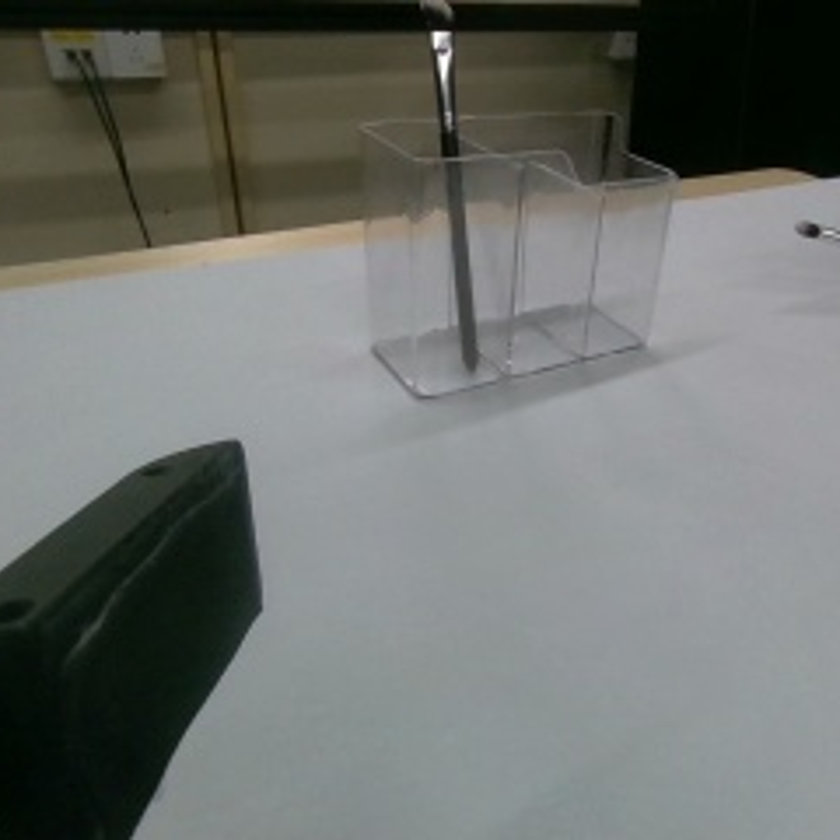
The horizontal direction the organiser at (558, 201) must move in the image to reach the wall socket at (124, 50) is left.
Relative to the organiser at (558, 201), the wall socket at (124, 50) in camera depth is farther.
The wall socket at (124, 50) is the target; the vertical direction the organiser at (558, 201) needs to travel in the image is up.
